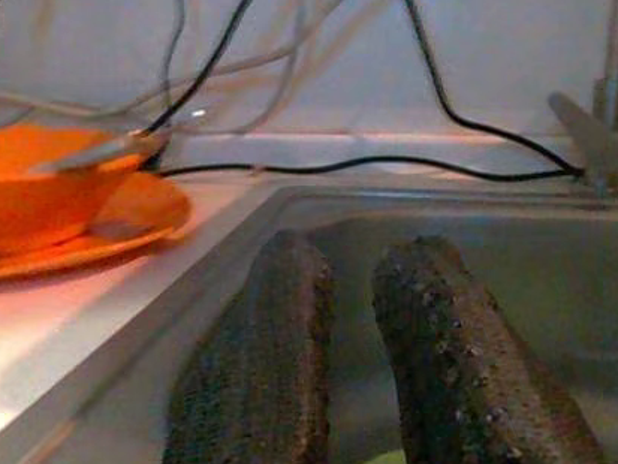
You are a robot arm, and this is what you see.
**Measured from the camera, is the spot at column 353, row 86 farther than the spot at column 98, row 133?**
Yes.

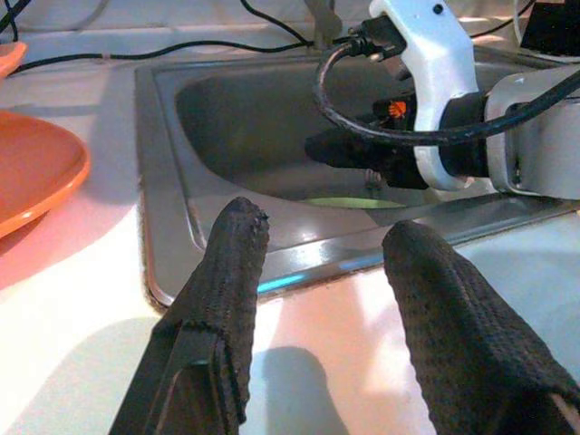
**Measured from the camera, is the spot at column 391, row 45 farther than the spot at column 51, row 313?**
Yes.

